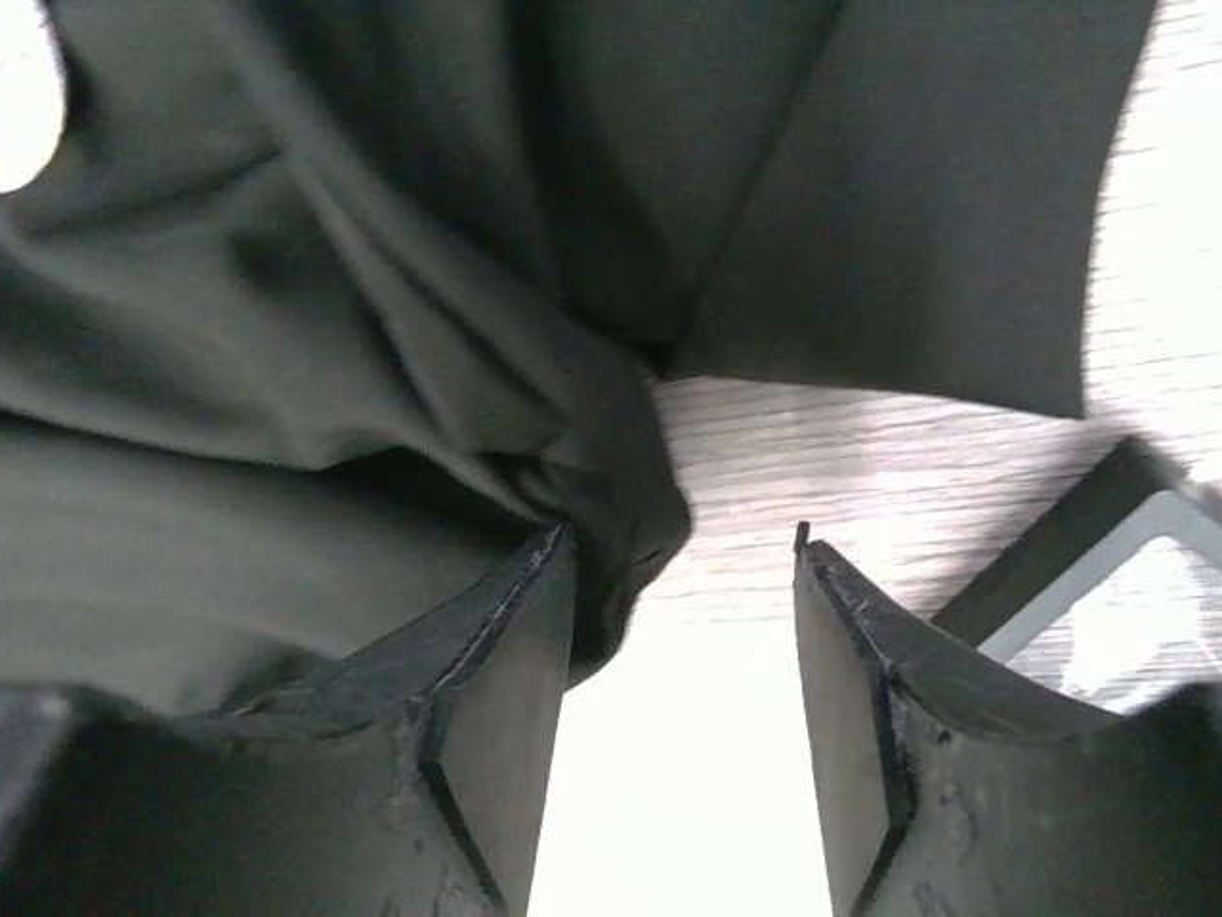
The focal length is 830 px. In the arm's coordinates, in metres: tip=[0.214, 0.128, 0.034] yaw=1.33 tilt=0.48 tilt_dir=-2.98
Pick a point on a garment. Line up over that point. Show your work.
Garment: pixel (398, 218)
Where the gripper would land: (709, 489)
Gap right in the picture ≈ -0.049 m
Gap up in the picture ≈ 0.057 m
Picture right, in the arm's axes = (cos(yaw), sin(yaw)) = (cos(1.33), sin(1.33)) = (0.238, 0.971)
Picture up, in the arm's axes = (-sin(yaw), cos(yaw)) = (-0.971, 0.238)
Move = gap right * picture right + gap up * picture up = -0.049 * (0.238, 0.971) + 0.057 * (-0.971, 0.238) = (-0.067, -0.034) m
Goal = tip + move = (0.214, 0.128) + (-0.067, -0.034) = (0.147, 0.094) m
Length of the move = sqrt((-0.067)^2 + (-0.034)^2) = 0.075 m
Lined up to begin with (within 0.02 m)? 0.075 >= 0.02, so no
